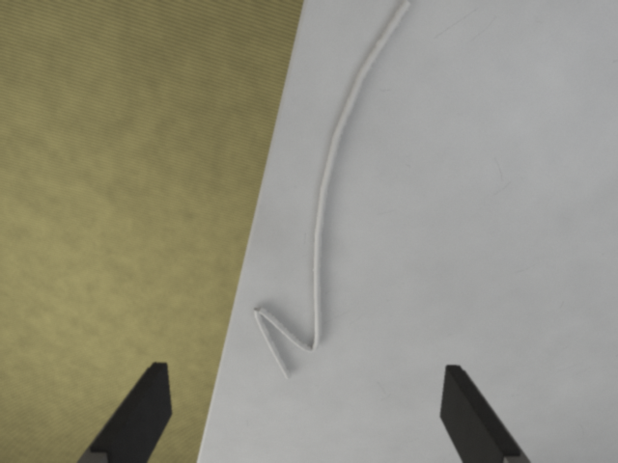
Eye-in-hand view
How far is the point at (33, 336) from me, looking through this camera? About 1264 millimeters.
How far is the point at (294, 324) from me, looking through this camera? About 256 millimeters.
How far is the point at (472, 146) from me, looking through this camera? About 197 millimeters.
